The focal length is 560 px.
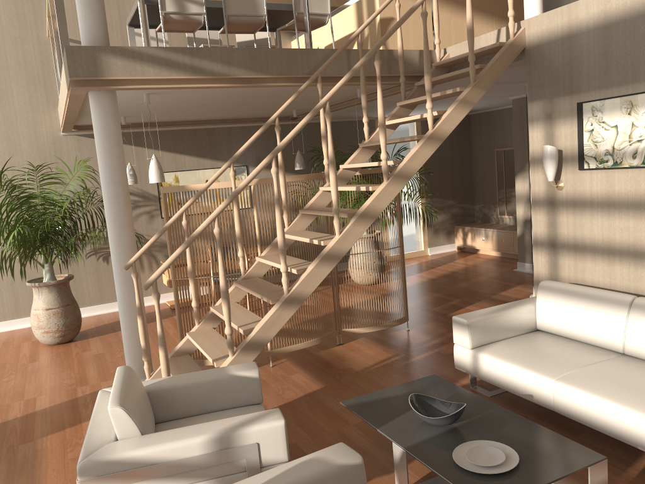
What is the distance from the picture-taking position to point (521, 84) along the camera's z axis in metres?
6.21

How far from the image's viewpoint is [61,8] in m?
4.43

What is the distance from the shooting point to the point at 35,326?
6034 millimetres

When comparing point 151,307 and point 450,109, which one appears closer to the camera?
point 450,109

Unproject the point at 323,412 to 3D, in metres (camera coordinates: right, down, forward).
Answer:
(0.01, 1.19, 3.90)

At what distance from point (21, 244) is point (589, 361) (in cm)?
549

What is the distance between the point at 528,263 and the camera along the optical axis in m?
7.74

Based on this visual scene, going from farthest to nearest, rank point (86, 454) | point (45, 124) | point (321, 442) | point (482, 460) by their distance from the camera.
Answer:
point (45, 124) → point (321, 442) → point (482, 460) → point (86, 454)

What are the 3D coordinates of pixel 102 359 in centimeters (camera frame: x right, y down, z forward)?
(-218, 116, 552)

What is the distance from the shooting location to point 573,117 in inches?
162

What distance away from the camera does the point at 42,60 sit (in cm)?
695

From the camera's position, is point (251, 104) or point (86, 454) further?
point (251, 104)

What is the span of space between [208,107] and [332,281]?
8.70 feet

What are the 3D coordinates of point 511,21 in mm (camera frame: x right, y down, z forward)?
(1475, -1726, 4367)

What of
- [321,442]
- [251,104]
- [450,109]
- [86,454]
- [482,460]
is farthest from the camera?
[251,104]

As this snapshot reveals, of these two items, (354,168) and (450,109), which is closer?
(450,109)

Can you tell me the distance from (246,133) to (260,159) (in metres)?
0.42

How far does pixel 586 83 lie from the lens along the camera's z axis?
399 centimetres

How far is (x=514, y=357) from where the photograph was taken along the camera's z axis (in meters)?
3.56

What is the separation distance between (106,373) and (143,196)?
10.3 feet

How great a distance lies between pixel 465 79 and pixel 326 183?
1.76 m

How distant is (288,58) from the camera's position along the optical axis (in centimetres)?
470

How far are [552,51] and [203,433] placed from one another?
3657 mm
